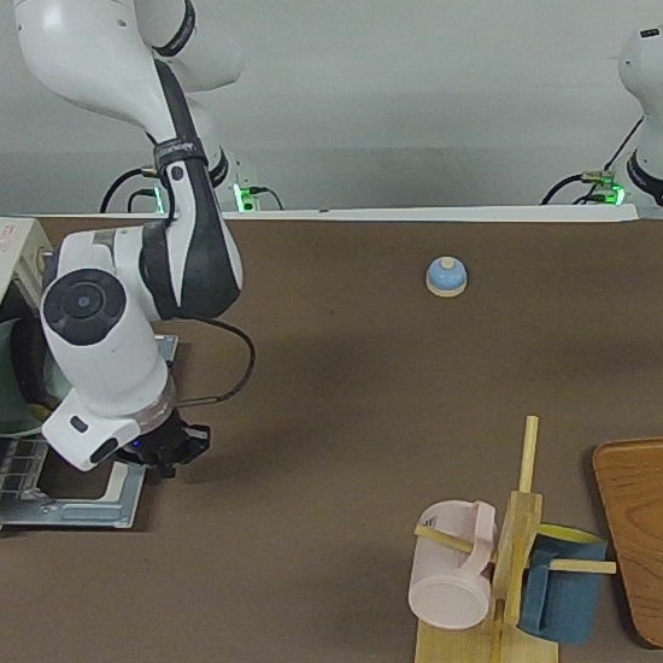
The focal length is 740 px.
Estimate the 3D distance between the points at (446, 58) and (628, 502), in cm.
116.6
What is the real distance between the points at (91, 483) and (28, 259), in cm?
29.1
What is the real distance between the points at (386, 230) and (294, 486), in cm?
47.8
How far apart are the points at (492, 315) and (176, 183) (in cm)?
54.5
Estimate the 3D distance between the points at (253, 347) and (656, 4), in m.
1.18
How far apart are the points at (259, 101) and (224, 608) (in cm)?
128.6
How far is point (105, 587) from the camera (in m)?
0.88
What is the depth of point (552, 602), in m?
0.68
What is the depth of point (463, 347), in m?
1.10
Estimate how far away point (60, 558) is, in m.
0.90
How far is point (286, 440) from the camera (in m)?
1.00
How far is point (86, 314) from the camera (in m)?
0.62
